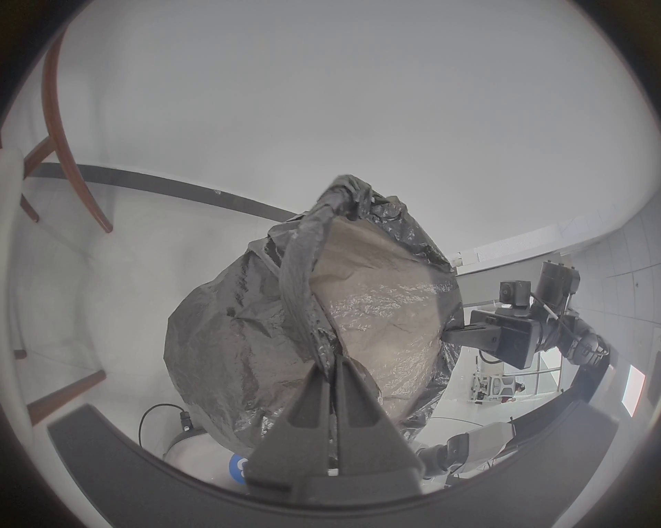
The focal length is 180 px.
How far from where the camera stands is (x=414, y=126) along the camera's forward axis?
0.306m

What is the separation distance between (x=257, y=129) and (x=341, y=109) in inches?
7.11

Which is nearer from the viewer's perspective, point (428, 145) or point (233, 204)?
point (428, 145)

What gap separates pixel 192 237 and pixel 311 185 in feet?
1.269

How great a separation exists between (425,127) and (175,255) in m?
0.703

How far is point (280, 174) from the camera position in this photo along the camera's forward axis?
45.0 cm

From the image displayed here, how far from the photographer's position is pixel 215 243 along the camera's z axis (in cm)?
48.8

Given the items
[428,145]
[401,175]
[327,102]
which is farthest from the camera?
[401,175]

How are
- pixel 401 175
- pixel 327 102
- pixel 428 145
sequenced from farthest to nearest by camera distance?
pixel 401 175
pixel 428 145
pixel 327 102

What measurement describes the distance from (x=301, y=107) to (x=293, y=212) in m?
0.388

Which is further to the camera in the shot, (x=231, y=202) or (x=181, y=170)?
(x=231, y=202)

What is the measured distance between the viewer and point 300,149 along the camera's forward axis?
1.232ft

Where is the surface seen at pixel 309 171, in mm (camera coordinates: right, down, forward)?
(-60, -255, 447)

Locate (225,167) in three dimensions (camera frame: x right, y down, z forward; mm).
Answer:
(-283, -261, 397)

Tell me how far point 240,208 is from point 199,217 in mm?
147

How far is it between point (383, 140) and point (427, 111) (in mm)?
118

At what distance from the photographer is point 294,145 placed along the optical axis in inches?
14.28

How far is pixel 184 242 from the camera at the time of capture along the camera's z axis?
1.381ft

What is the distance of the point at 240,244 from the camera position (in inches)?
21.50

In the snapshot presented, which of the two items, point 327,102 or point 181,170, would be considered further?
point 181,170

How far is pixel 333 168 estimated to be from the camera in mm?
443

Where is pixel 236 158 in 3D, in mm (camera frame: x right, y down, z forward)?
(-238, -269, 375)

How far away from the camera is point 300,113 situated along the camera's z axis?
0.931ft
